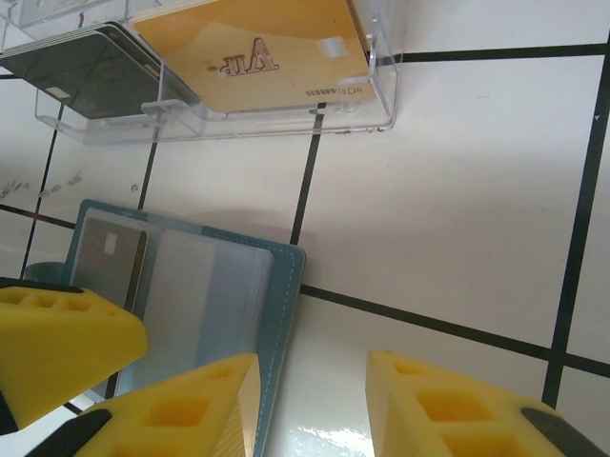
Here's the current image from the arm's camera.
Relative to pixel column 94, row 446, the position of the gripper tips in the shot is higher.
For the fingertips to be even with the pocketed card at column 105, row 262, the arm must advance 4.0 inches.
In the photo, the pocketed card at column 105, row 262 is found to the left of the gripper.
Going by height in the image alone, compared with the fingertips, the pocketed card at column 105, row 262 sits higher.
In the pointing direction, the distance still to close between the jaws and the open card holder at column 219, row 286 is 2.6 inches.
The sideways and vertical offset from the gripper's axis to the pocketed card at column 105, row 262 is 4.3 inches left and 1.2 inches down.
